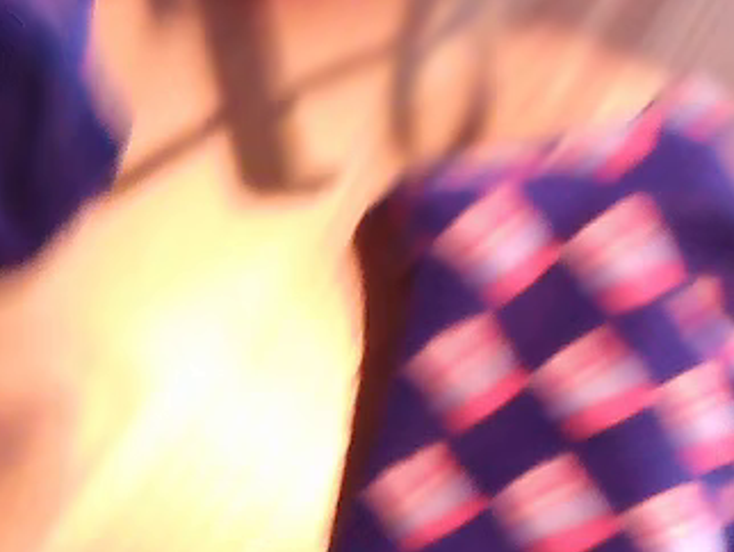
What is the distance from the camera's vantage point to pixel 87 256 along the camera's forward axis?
228mm

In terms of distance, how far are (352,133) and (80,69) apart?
0.07 meters

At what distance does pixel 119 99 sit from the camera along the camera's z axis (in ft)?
0.78

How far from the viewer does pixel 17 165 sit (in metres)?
0.20

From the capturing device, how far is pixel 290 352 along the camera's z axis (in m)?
0.23

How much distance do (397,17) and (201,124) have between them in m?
0.06

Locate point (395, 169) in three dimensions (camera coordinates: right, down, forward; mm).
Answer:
(7, -26, 254)

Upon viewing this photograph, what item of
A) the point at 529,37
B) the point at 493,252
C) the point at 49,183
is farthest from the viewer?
the point at 529,37

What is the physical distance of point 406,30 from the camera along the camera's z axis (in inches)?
10.44

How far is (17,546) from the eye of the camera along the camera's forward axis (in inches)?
8.22

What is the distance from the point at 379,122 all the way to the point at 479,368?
0.230 feet

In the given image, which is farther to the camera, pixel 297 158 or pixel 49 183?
pixel 297 158

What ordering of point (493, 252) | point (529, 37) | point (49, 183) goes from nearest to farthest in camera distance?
point (49, 183)
point (493, 252)
point (529, 37)

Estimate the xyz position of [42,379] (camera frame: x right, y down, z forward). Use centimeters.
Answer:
(-6.4, 2.1, 21.8)

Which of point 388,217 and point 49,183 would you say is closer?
point 49,183

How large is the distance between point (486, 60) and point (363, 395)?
0.311 ft

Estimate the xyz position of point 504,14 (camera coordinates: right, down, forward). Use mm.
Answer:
(36, -68, 275)

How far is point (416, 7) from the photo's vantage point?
0.877ft

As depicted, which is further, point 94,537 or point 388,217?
point 388,217

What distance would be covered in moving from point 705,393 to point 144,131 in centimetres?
13.5

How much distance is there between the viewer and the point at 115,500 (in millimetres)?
216

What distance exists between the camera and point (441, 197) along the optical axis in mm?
236

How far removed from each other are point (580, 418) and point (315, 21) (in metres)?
0.12
